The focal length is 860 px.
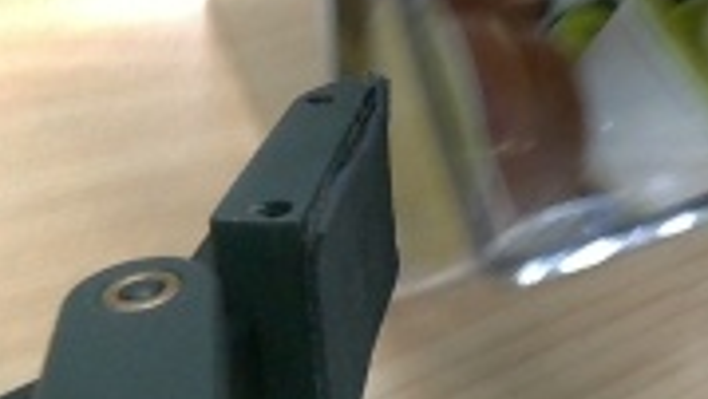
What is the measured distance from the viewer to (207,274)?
79mm

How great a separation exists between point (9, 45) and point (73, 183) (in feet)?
0.188

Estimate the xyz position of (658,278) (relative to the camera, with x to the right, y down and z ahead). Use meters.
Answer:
(0.085, 0.022, 0.230)

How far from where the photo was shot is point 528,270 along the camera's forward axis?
0.453 feet

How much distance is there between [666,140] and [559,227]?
34mm

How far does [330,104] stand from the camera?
10.1 centimetres

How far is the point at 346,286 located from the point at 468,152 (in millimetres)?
59

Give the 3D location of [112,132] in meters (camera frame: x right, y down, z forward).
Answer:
(-0.064, -0.019, 0.253)

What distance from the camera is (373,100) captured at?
10.2 cm

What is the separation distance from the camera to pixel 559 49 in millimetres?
164

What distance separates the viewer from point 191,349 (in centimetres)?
7.1

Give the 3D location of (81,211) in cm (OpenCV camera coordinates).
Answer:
(-6.7, 0.3, 23.6)

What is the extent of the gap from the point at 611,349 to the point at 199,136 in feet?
0.419

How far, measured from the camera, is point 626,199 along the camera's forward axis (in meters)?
0.154

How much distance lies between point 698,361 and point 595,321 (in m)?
0.029

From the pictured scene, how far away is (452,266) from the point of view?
0.147 metres

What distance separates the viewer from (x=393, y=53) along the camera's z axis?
152 mm
